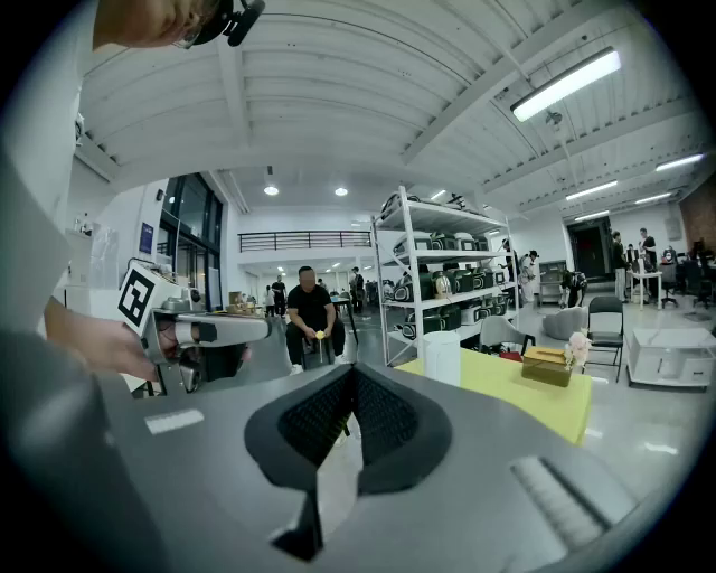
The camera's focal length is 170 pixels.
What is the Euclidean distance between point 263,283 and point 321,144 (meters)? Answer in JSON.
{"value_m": 6.96}
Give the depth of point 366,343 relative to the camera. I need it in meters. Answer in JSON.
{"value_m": 2.96}
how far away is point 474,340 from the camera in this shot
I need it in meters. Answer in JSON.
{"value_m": 1.75}
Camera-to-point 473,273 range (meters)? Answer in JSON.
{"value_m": 1.83}
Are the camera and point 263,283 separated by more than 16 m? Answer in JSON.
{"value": false}
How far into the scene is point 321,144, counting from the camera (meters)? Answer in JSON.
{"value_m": 1.61}
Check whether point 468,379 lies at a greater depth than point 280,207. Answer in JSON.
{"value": false}
